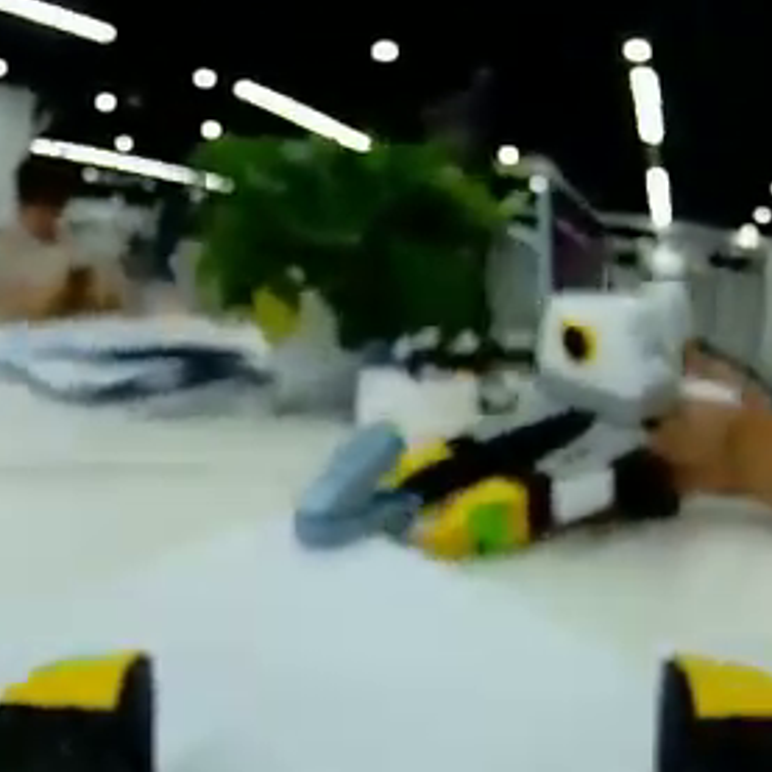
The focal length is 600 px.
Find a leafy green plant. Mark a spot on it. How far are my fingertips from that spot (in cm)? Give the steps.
Where the fingertips would meet: at (413, 620), depth: about 12.4 cm
Leafy green plant: at (388, 229), depth: about 48.8 cm
Ahead = object depth - fingertip depth = 48.8 - 12.4 = 36.4 cm
Right of the fingertips: about -2.8 cm
Down from the fingertips: about -18.7 cm
Total distance = sqrt(ahead^2 + right^2 + down^2) = sqrt(36.4^2 + (-2.8)^2 + (-18.7)^2) = 41.0 cm
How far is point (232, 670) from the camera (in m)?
0.165
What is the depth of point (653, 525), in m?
0.341
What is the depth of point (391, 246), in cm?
47.6
